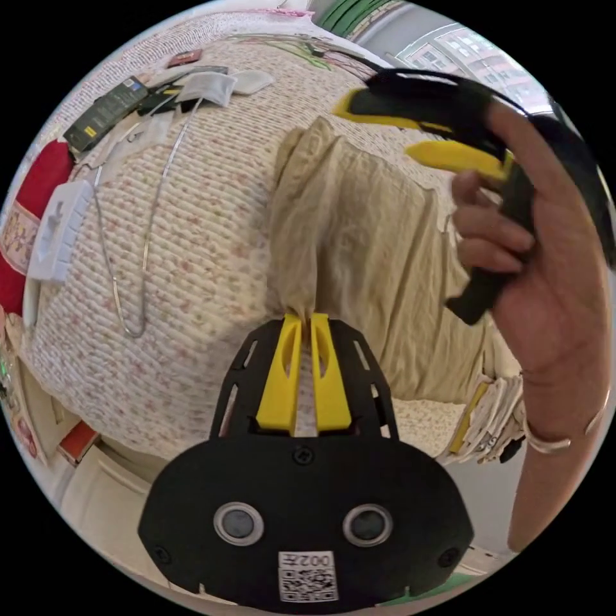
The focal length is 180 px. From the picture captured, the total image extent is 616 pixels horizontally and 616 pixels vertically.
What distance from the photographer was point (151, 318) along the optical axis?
0.140 m

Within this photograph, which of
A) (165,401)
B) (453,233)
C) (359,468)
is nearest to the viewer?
(359,468)

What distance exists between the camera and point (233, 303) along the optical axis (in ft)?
0.526

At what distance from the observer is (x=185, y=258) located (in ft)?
0.495

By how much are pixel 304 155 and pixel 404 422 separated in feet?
1.592

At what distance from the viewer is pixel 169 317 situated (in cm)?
14.4

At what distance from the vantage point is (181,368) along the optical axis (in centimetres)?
14.0

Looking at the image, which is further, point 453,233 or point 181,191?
point 453,233

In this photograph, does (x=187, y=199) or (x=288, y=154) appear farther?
(x=288, y=154)

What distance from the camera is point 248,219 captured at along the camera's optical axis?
6.79 inches

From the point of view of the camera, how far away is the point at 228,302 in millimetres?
159

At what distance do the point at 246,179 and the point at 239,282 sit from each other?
0.125 metres

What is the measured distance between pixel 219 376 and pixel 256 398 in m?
0.118

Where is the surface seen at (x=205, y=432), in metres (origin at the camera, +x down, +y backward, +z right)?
(0.132, -0.157, -0.119)

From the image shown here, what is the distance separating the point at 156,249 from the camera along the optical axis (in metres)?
0.137

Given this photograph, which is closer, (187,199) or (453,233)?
(187,199)

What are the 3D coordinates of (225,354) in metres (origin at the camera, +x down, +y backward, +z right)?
(0.039, -0.161, -0.082)

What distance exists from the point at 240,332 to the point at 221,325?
0.020 meters

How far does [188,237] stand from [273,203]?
3.90 inches

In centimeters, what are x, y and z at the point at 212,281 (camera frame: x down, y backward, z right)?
(-3.2, -15.9, -9.5)

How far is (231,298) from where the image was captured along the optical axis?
16.0cm

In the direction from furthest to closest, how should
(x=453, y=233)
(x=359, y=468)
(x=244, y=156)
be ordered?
(x=453, y=233) > (x=244, y=156) > (x=359, y=468)

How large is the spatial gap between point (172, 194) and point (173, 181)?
0.017 m
